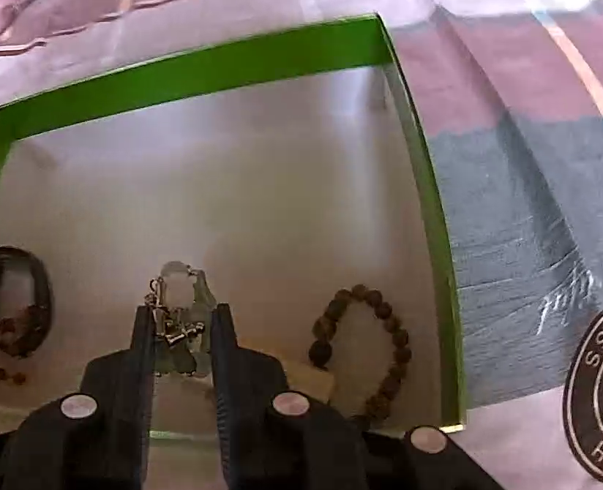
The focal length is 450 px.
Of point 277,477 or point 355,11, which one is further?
point 355,11

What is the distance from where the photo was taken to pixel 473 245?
22.3 cm

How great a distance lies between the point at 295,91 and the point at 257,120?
0.033 meters

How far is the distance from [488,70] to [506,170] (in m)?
0.087

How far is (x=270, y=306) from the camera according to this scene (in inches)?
8.90

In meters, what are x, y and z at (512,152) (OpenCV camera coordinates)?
(0.125, -0.049, 0.238)

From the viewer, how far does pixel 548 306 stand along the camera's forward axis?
0.648 feet

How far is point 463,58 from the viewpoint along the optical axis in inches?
11.14

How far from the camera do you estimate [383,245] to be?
232 millimetres

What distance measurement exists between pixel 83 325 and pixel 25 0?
0.548 meters

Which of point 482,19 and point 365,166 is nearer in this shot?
point 365,166

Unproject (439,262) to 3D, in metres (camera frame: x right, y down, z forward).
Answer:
(0.051, 0.007, 0.160)

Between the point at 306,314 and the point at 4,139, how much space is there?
0.243m

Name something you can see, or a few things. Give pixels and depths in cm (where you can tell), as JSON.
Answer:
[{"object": "brown bead bracelet", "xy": [362, 351]}, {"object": "green-rimmed box", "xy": [179, 73], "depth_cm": 24.2}, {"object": "black bracelet", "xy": [18, 289]}]

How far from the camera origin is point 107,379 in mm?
84

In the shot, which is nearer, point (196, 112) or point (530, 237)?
point (530, 237)

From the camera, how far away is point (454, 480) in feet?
0.218

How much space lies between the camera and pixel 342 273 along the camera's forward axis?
0.228 meters
